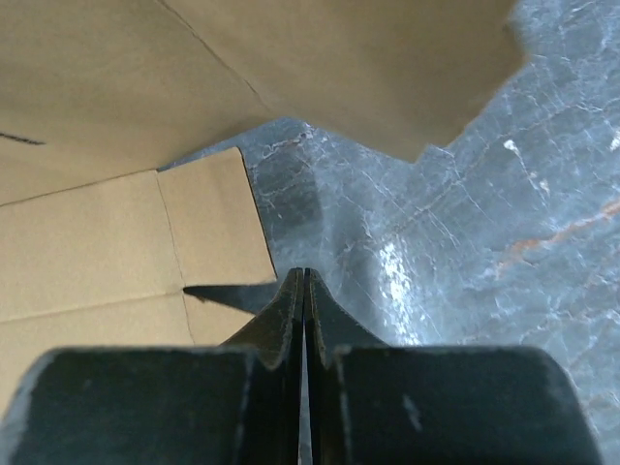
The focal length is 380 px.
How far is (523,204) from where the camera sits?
180mm

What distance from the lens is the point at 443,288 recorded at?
187mm

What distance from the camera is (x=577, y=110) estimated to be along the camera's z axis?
17.4cm

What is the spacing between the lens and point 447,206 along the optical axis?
0.602ft

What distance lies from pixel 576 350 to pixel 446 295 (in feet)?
0.224

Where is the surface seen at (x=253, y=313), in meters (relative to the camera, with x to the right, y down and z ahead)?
(-0.029, 0.043, 0.202)

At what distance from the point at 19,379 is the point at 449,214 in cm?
25.0

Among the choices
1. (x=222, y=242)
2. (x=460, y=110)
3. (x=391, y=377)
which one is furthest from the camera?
(x=222, y=242)

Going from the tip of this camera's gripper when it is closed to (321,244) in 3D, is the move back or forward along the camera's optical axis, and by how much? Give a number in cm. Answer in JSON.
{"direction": "forward", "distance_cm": 4.2}

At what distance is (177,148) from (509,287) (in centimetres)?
17.8

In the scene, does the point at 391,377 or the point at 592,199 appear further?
the point at 592,199

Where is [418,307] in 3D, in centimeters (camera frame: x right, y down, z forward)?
(5.5, 3.7, 18.9)

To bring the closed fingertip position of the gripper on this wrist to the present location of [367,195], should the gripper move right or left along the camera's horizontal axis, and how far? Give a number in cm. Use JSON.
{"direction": "right", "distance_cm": 3.1}

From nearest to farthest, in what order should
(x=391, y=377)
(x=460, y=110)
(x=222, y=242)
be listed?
(x=391, y=377), (x=460, y=110), (x=222, y=242)

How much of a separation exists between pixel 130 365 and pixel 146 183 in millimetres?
186

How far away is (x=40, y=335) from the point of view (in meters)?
0.211

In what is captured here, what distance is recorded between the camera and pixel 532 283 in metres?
0.183

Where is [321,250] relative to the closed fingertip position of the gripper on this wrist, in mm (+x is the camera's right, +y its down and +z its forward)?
(9, -10, 42)

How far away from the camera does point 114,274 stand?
0.208 m

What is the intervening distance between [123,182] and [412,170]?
15.1 centimetres

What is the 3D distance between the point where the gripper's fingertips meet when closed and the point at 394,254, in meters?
0.060

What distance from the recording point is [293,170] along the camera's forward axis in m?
0.189

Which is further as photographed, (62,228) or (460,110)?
(62,228)

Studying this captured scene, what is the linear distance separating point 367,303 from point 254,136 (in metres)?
0.102

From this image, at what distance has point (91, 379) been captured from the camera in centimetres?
3.3

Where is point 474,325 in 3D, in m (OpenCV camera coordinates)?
(0.082, 0.046, 0.187)

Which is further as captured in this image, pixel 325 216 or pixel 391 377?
pixel 325 216
